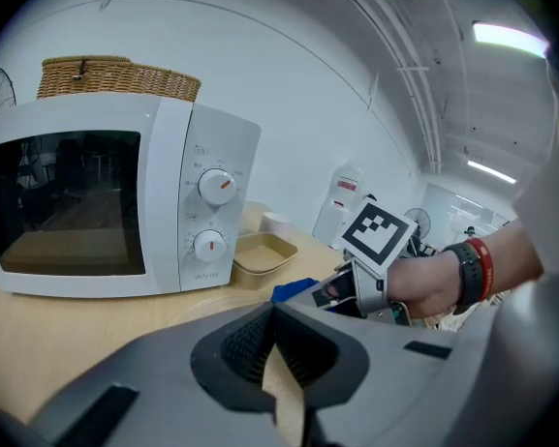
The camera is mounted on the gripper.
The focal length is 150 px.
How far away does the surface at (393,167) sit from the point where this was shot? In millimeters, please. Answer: roughly 2216 millimeters
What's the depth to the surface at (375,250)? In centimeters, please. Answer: roughly 12.8 centimeters
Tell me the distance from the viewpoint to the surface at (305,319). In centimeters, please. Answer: roughly 7.6 centimeters
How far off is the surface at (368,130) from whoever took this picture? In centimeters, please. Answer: roughly 156.7 centimeters
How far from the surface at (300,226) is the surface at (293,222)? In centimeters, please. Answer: roughly 13.8 centimeters
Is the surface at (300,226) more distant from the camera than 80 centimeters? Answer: yes
